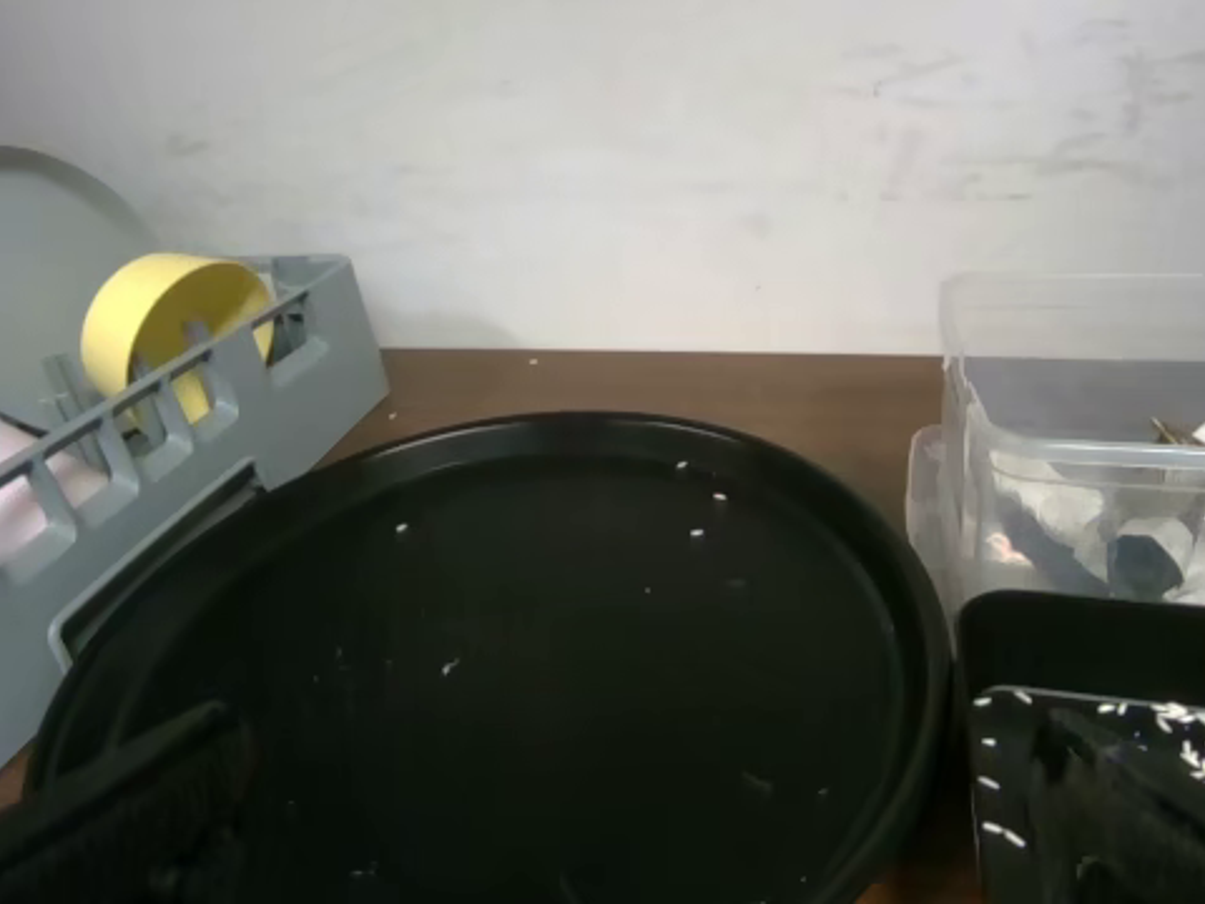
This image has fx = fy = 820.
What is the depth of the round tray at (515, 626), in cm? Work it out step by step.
Physical span ≈ 35.7 cm
Edges: (79, 657), (942, 657)
Apparent span = 942 - 79 = 863 px
Distance from the camera = focal length * physical span / apparent span = 820 * 35.7 / 863 = 33.9 cm
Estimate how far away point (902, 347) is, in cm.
59.9
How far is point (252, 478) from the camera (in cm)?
46.5
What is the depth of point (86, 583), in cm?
35.9
